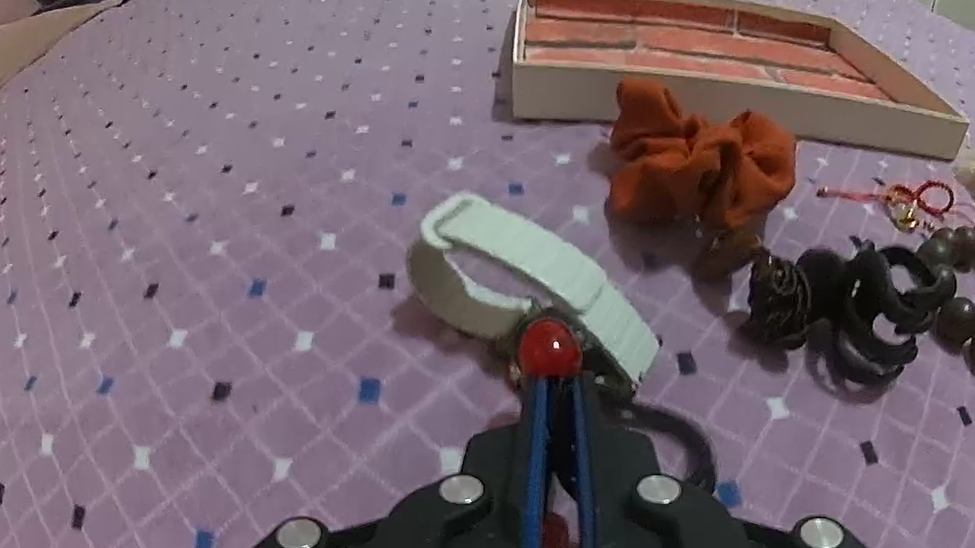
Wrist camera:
1. If the white ribbed watch strap at column 529, row 270 had to go to where the red bead at column 548, row 351 is, what would the move be in the camera's left/right, up/down and forward/back directions? Report lengths in centimeters.
0.6 cm right, 1.8 cm down, 2.6 cm back
2. Does the red bead come in narrower than 3.7 cm? Reply YES or NO.
YES
